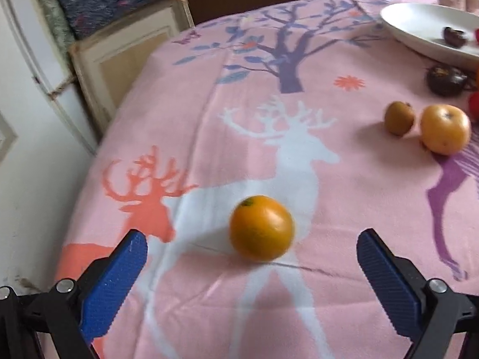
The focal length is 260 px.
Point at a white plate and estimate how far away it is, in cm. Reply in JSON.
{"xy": [418, 26], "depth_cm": 30.8}
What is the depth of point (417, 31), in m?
0.30
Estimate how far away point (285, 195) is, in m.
0.17
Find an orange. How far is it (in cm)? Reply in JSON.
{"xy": [260, 223], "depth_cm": 12.9}
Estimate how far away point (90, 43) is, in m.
0.99
